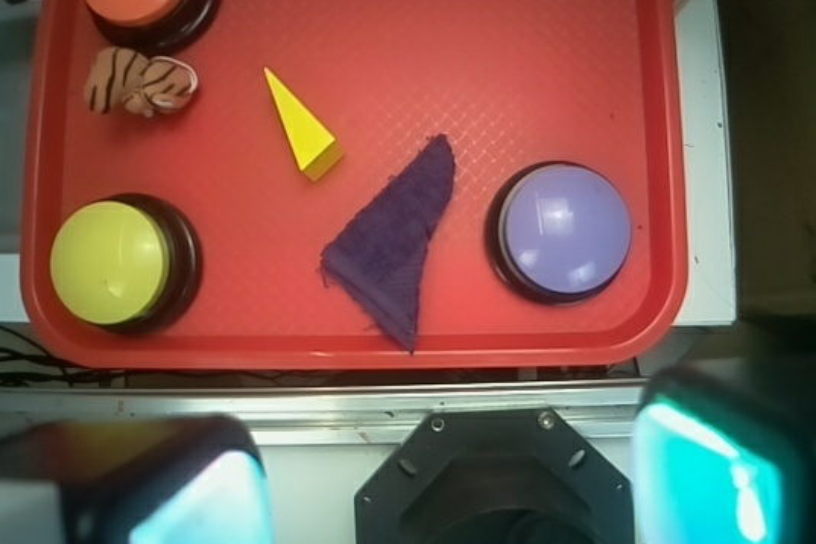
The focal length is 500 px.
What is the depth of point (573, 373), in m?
0.302
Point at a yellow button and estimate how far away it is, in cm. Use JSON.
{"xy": [114, 265], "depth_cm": 27.0}
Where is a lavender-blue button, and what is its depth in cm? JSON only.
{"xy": [562, 228], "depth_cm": 28.1}
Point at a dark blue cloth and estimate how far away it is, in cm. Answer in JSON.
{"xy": [391, 248], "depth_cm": 29.3}
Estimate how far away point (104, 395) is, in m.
0.296
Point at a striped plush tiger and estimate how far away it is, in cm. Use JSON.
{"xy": [137, 79], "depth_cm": 27.5}
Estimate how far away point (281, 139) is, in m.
0.306
